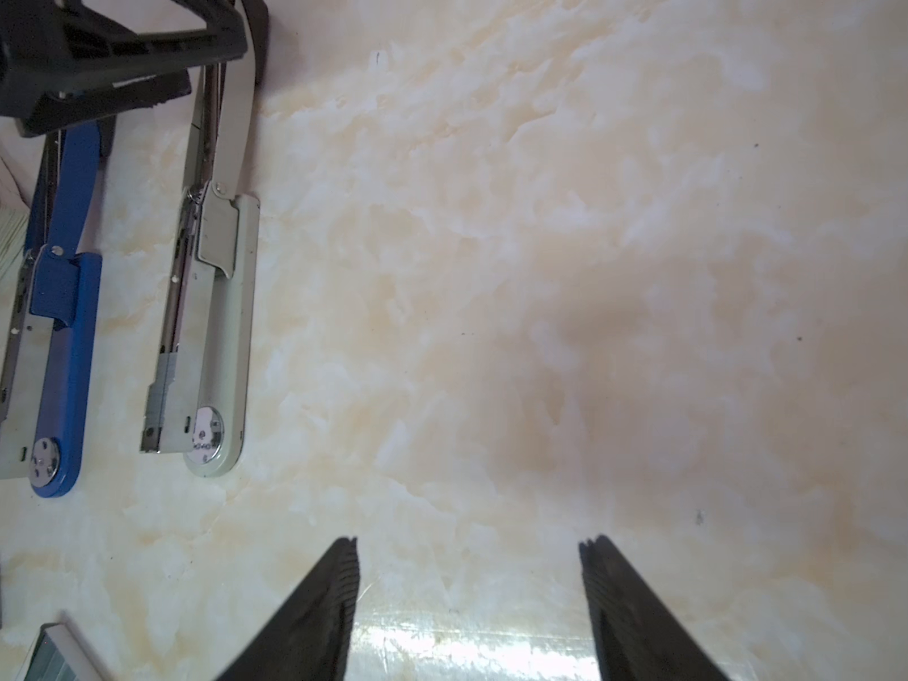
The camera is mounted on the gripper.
fingers -> the staples located at (56, 654): lateral, vertical, depth, in inches? Positive means right and up and forward.
[-9, -6, 2]
Lateral offset, tool tip to the grey stapler located at (221, 294), in inches? Count right as positive.
-6
which way to nudge the arm for the blue stapler located at (65, 331), left or right
left
9.2 inches forward along the gripper axis — would that still leave it short of the blue stapler located at (65, 331)? Return a boolean.
False
